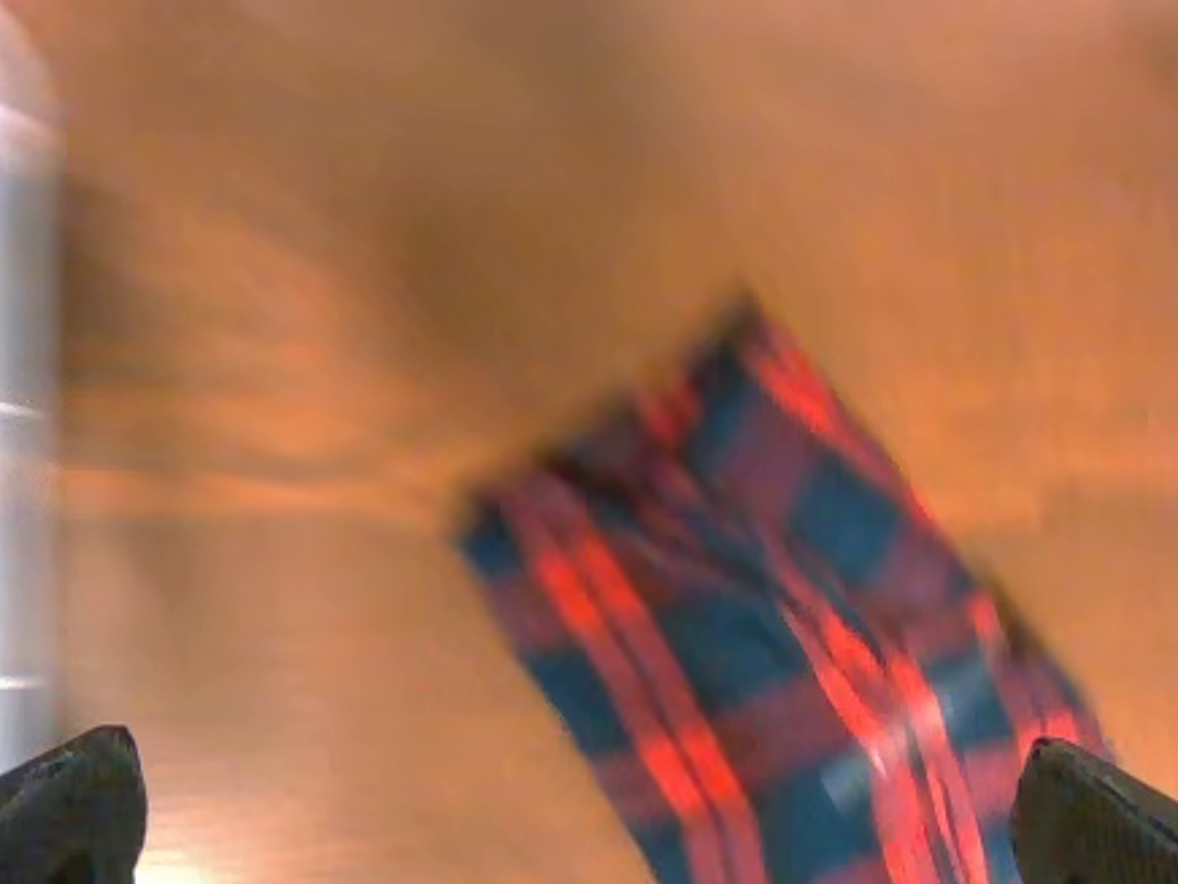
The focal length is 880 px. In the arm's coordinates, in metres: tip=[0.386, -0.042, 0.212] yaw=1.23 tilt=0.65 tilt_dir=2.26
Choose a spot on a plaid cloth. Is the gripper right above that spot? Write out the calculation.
Plaid cloth: at (798, 693)
Spot straight below the gripper: (341, 655)
Error right in the picture ≈ 0.186 m
Error up in the picture ≈ -0.020 m
Picture right, in the arm's axes = (cos(yaw), sin(yaw)) = (cos(1.23), sin(1.23)) = (0.334, 0.942)
Picture up, in the arm's axes = (-sin(yaw), cos(yaw)) = (-0.942, 0.334)
Move = error right * picture right + error up * picture up = 0.186 * (0.334, 0.942) + (-0.020) * (-0.942, 0.334) = (0.081, 0.169) m
Target = tip + move = (0.386, -0.042) + (0.081, 0.169) = (0.467, 0.127) m
Length of the move = sqrt(0.081^2 + 0.169^2) = 0.187 m
Lined up (within 0.02 m)? 0.187 >= 0.02, so no
